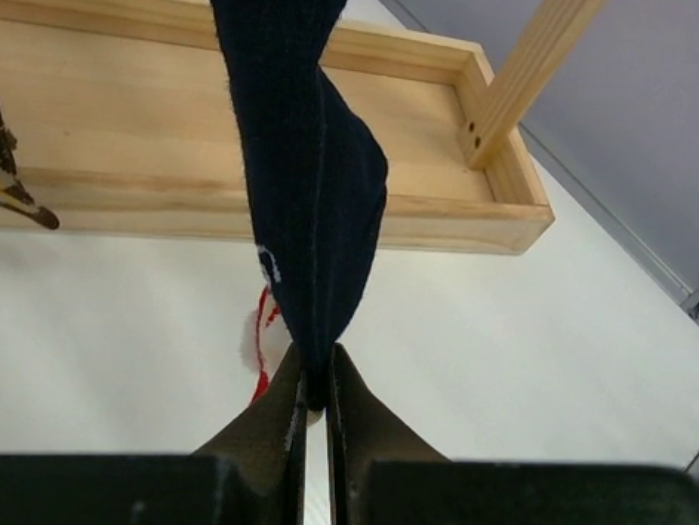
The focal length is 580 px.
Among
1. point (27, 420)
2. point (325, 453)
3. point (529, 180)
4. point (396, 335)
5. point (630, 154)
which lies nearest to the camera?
point (27, 420)

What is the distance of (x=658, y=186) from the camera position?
0.655 meters

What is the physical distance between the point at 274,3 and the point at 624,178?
66.2cm

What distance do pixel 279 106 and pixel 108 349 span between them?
1.018 ft

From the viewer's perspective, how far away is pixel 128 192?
382 millimetres

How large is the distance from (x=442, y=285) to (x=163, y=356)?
23.3cm

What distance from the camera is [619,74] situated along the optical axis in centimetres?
64.2

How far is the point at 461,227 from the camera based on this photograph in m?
0.485

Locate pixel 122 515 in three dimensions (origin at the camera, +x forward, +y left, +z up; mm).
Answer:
(31, 13, -14)

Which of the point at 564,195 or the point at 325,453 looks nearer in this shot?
the point at 325,453

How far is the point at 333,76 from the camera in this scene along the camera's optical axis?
59.1cm

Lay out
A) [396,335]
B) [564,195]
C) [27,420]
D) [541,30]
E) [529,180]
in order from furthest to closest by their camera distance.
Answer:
[564,195], [529,180], [541,30], [396,335], [27,420]

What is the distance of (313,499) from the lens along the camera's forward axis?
35.6 centimetres

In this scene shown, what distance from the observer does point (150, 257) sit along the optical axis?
41.6cm

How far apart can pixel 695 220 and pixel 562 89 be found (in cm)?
20.8

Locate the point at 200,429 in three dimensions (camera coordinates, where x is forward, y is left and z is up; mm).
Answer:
(359, 94, -105)

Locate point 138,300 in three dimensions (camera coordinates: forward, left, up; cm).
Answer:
(39.4, 14.5, -2.6)

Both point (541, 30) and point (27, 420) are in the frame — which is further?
point (541, 30)

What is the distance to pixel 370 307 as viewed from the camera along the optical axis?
1.487 ft

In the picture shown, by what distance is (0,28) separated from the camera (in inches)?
19.16

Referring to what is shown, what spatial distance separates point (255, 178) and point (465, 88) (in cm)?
55.3

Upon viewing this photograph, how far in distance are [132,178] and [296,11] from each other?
1.017ft

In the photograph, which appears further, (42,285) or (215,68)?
(215,68)
